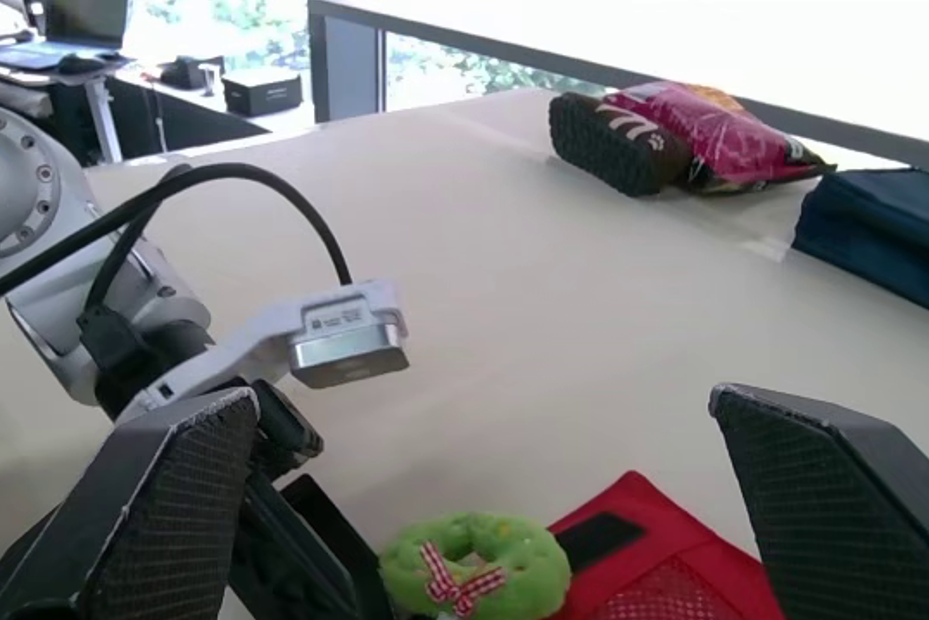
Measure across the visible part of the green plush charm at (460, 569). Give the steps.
Actual size ~ 7.5 cm
Endpoints: (380, 560), (568, 582)
Size in the image = sqrt((568 - 380)**2 + (582 - 560)**2) = 189 px
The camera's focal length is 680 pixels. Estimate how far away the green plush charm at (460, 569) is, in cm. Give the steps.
Distance = focal length * actual size / size in the image = 680 * 7.5 / 189 = 27.0 cm
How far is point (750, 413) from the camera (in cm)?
9.3
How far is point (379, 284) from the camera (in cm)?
24.4
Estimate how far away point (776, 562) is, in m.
0.09
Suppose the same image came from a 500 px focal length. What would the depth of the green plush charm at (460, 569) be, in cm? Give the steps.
Distance = focal length * actual size / size in the image = 500 * 7.5 / 189 = 19.8 cm
